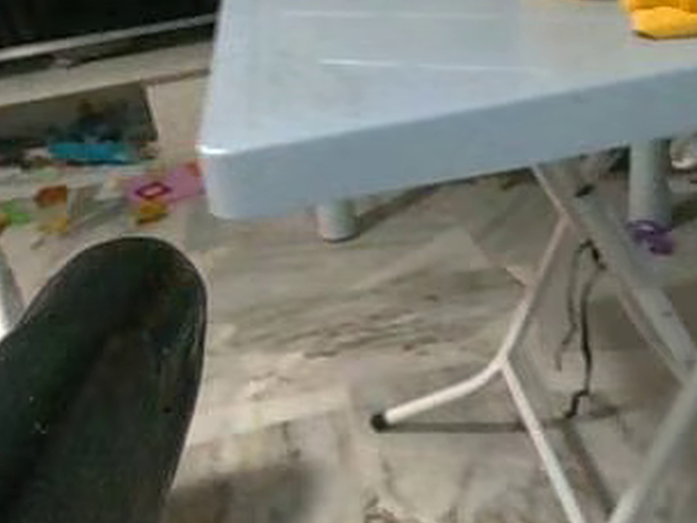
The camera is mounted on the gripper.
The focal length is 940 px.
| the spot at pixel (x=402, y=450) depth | 133.2 cm. |
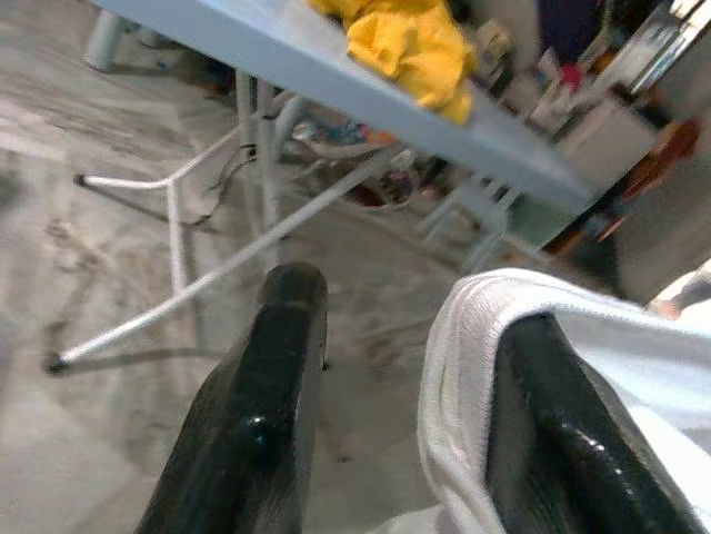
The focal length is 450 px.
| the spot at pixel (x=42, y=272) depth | 89.5 cm. |
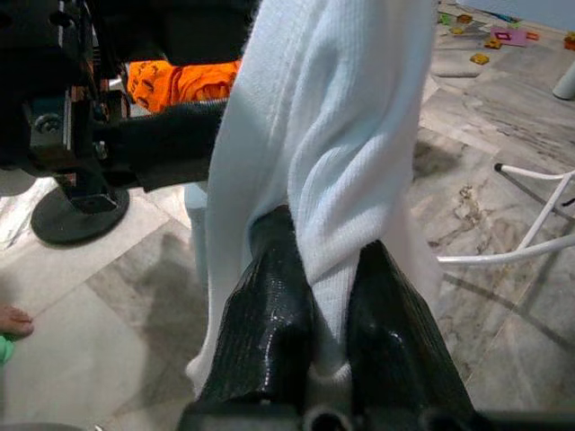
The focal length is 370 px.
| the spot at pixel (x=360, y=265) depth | 6.4 cm. |
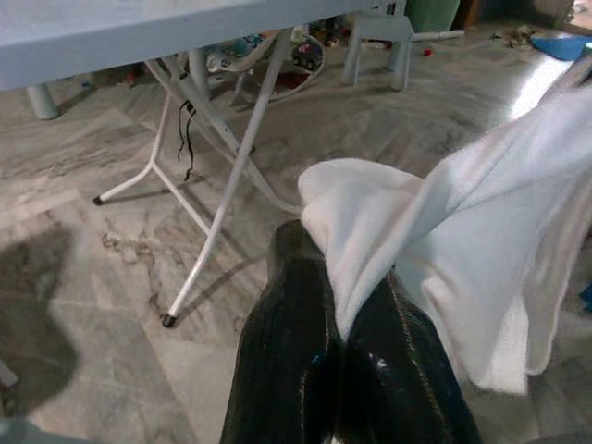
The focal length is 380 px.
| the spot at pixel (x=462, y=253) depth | 10.7 cm. |
